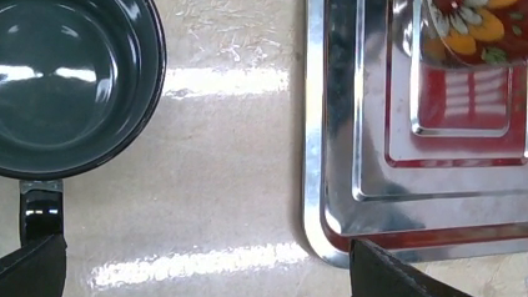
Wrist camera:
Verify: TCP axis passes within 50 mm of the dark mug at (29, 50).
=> no
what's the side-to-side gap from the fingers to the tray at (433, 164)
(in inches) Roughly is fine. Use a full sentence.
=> Laterally, the tray at (433, 164) lies away from the gripper tips by 6 in to the right.
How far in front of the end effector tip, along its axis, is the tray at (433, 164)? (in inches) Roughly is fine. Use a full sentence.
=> Only counting the approach direction, the tray at (433, 164) is forward of the fingertip plane by 6 in.
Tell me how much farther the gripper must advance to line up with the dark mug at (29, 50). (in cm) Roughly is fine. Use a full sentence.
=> The remaining forward travel before the fingers are even with the dark mug at (29, 50) is 12 cm.
